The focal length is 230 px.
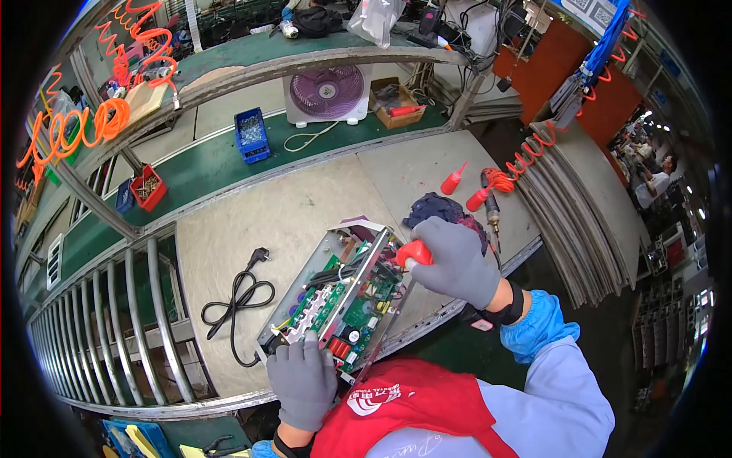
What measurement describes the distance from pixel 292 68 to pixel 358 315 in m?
0.591

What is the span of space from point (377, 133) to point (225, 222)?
0.680 m

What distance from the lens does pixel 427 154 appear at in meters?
0.908

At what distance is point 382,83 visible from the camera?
0.957 metres

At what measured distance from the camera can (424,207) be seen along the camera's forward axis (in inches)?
29.71

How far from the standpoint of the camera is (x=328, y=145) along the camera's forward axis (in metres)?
0.856

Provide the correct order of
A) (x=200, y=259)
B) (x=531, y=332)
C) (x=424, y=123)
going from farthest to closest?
(x=424, y=123) > (x=200, y=259) > (x=531, y=332)

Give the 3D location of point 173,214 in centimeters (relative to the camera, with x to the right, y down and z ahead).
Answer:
(-70.5, -3.5, 63.2)

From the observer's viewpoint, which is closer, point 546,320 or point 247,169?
point 546,320

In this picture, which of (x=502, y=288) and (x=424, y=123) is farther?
(x=424, y=123)

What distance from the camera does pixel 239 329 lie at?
1.714 ft

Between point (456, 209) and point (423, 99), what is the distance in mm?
596

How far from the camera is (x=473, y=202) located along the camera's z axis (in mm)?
783

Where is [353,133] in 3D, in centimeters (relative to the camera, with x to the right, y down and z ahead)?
(-6.1, -36.8, 89.7)

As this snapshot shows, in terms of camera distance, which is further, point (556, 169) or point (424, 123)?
point (424, 123)

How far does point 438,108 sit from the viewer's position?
3.601 ft

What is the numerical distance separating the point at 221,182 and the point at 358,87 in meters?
0.613

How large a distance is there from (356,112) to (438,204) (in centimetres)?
49.1

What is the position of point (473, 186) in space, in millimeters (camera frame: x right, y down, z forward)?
(424, -152, 873)

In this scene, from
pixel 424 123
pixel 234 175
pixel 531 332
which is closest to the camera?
pixel 531 332

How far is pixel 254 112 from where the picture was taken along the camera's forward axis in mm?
710

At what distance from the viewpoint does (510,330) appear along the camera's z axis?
0.927 feet

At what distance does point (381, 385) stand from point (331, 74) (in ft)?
2.929
